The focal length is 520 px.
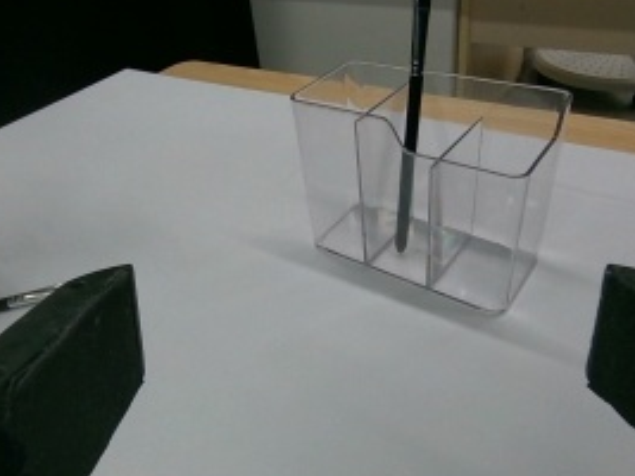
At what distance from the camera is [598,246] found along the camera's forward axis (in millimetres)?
304

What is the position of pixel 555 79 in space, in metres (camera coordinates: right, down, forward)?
(0.807, -0.536, 1.763)

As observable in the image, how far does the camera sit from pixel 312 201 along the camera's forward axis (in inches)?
12.15

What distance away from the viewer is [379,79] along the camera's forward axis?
30.0 centimetres

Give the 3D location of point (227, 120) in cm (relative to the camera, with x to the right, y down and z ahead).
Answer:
(-8.8, -11.5, 51.0)

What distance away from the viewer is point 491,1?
4.472 feet

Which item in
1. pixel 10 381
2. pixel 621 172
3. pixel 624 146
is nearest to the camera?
pixel 10 381

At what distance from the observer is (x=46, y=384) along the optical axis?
2.59 inches

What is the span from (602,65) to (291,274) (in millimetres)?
1774

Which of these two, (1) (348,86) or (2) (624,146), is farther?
(2) (624,146)

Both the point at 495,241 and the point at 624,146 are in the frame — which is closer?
the point at 495,241

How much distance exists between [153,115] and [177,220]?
0.692ft

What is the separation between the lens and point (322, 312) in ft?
0.940

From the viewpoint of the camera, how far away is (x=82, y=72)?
1.449 metres

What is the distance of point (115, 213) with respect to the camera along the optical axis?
39.6cm

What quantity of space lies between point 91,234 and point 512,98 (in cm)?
29.5

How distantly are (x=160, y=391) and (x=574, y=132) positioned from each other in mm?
396
